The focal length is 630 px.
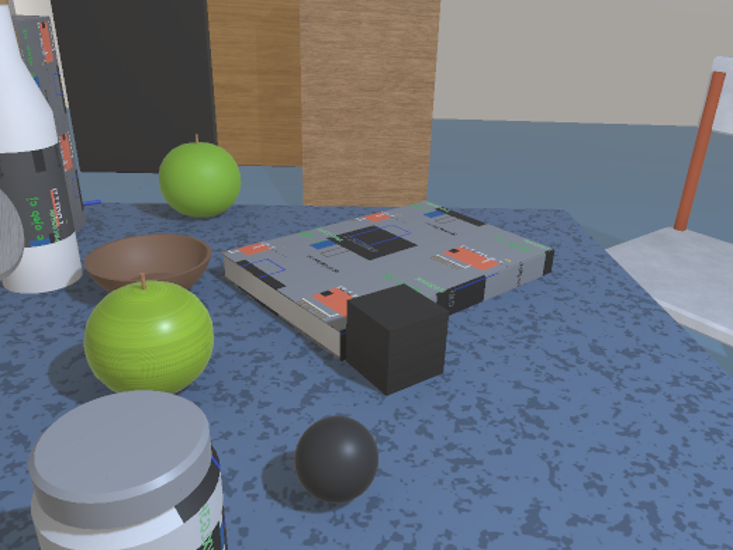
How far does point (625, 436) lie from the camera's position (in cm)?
37.2

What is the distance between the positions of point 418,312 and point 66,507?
0.811 ft

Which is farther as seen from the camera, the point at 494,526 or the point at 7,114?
the point at 7,114

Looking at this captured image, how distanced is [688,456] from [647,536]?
0.076m

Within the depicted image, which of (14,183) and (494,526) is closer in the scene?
(494,526)

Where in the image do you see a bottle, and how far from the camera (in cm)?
(16,138), 47.2 cm

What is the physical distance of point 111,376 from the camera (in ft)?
1.200

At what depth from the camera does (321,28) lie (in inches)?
92.25

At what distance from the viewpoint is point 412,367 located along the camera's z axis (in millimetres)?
409

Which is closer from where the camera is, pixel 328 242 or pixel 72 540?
pixel 72 540

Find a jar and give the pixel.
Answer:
(132,509)

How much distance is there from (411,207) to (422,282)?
0.183 meters

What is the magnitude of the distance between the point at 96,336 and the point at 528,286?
356 millimetres

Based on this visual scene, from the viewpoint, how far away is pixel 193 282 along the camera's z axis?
0.509m

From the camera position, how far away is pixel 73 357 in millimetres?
437

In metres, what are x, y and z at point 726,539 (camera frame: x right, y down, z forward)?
(0.179, 0.131, 0.302)

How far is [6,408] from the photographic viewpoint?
0.386m

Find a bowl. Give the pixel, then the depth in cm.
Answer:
[149,260], 55.6 cm

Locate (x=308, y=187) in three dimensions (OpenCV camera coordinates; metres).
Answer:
(-0.236, -0.359, 2.601)

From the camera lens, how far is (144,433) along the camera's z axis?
0.733ft

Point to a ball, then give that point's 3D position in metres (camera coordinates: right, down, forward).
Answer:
[336,459], at (-0.014, 0.088, 0.299)
